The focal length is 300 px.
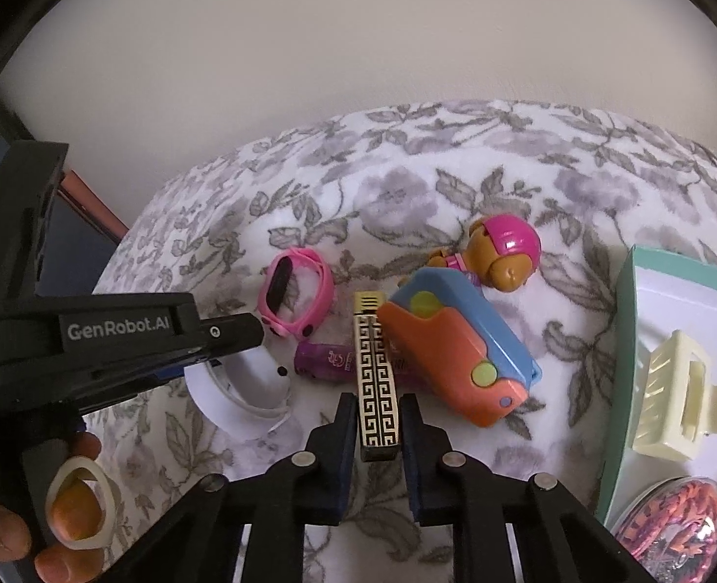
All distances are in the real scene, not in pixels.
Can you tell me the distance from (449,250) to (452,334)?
0.081 m

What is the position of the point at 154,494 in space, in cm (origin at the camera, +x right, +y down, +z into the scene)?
(-17.7, 16.2, 16.6)

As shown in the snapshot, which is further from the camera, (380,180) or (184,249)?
(184,249)

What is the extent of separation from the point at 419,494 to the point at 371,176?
0.758 feet

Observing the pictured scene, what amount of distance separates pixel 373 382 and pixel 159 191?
2.582 feet

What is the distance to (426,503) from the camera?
6.0 centimetres

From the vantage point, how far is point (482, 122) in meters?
0.244

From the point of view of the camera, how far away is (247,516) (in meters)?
0.058

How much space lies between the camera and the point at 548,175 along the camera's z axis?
18.0cm

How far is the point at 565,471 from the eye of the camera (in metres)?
0.092

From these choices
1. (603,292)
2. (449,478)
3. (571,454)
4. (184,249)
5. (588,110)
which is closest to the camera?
(449,478)

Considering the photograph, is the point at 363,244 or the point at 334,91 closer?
the point at 363,244

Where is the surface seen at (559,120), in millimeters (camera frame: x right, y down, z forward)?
(191, -176, 211)

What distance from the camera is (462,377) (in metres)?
0.110

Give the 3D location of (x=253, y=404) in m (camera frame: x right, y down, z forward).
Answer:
(-0.053, 0.054, 0.134)

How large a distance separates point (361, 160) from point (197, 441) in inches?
11.06

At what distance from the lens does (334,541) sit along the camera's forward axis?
0.113 metres

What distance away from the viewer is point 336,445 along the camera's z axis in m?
0.084

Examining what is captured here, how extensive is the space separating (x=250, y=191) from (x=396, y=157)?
185 millimetres

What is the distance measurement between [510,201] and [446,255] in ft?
0.217

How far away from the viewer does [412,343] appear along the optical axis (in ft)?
0.390

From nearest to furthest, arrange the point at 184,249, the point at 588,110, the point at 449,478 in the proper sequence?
the point at 449,478, the point at 588,110, the point at 184,249

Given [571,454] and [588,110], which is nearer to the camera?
[571,454]
